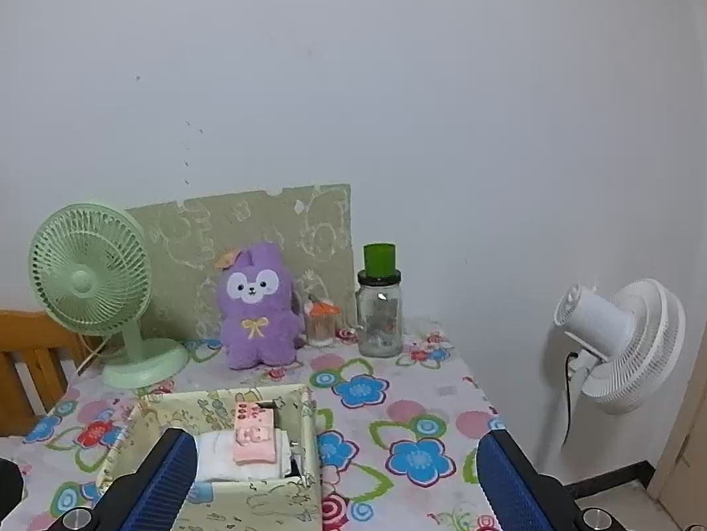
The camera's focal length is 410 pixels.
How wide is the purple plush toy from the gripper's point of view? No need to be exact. Best guess: 13cm.
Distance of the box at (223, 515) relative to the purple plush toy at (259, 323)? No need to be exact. Straight line: 40cm.
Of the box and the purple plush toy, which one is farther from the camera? My answer is the purple plush toy.
